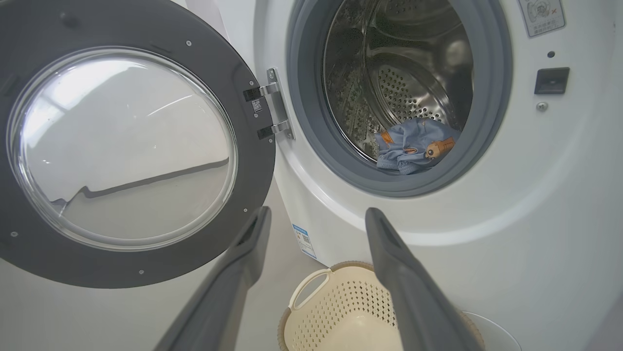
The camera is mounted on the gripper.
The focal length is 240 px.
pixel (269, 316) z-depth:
611 millimetres.
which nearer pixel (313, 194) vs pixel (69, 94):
Pixel (69, 94).
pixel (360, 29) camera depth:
632 millimetres.
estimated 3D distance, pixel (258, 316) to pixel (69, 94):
584 millimetres.
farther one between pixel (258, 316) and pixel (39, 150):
Pixel (258, 316).
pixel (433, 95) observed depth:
604 millimetres.
